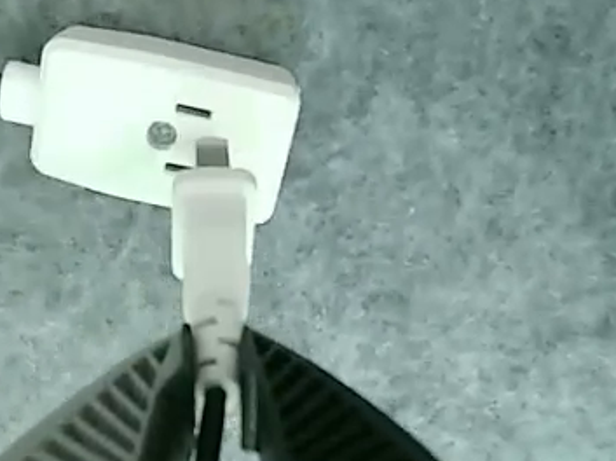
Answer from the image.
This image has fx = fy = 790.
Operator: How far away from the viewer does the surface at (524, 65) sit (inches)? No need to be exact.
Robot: 7 in
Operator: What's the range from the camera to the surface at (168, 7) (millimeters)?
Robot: 159 mm
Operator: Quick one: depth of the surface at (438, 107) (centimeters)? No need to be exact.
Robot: 17 cm
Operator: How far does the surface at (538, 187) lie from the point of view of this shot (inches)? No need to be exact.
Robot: 7 in
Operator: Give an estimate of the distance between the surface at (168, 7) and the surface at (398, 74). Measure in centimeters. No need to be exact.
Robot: 5 cm
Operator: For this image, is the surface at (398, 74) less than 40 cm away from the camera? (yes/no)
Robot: yes
